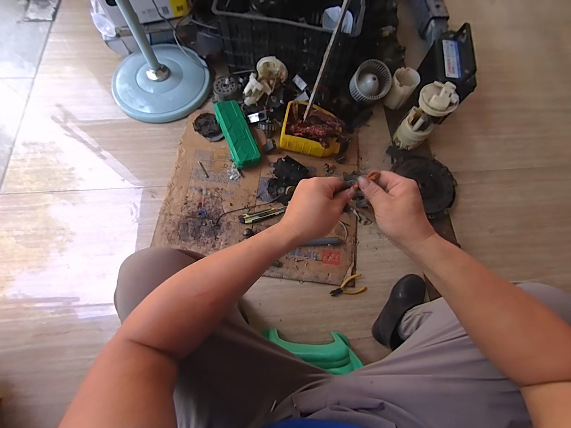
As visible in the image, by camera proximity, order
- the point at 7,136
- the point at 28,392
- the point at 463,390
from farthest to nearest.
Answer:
the point at 7,136
the point at 28,392
the point at 463,390

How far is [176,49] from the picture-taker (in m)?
1.068

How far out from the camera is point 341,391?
0.405 meters

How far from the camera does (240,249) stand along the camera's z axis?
1.027ft

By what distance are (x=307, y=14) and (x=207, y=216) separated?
38.42 inches

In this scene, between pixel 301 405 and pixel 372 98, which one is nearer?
pixel 301 405

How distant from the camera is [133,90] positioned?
3.338ft

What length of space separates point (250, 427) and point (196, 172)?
30.93 inches

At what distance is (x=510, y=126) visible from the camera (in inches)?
43.39

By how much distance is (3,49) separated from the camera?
1.134m

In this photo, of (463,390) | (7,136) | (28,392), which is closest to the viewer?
(463,390)

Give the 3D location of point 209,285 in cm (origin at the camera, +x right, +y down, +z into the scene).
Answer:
(-9.2, 8.7, 29.9)

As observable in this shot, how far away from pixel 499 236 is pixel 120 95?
1570 mm

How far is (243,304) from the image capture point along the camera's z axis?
0.782 m

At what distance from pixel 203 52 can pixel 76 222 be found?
2.723 ft

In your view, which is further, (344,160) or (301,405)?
(344,160)

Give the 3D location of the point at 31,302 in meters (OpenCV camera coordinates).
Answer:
(-0.829, 0.290, 0.807)

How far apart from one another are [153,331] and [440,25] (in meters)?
1.562

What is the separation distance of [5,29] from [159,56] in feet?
2.704

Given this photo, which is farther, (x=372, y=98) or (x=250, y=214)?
(x=372, y=98)

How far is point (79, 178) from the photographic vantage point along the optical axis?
3.048ft

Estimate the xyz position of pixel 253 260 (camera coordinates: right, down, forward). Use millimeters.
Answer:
(-40, 59, 313)

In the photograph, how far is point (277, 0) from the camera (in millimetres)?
1047
